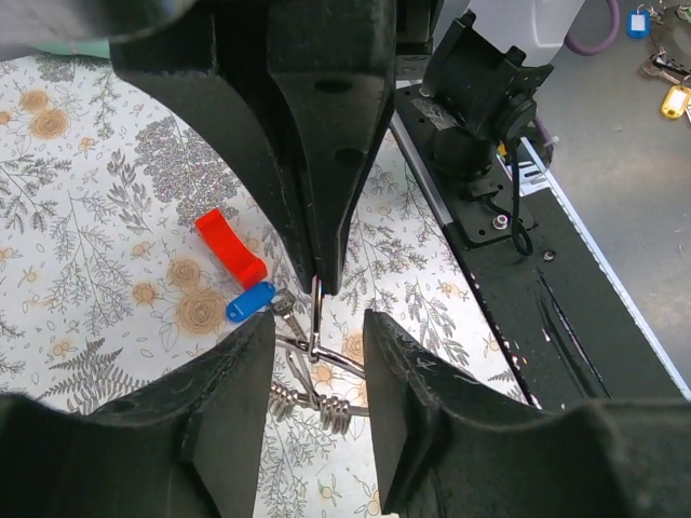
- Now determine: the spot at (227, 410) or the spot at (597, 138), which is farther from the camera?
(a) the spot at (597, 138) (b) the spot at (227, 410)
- a
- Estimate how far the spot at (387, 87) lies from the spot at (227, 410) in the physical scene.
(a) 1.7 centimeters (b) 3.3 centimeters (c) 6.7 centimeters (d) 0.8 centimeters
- c
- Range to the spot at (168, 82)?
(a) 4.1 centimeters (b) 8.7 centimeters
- b
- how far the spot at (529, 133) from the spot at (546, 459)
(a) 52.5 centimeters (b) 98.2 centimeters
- a
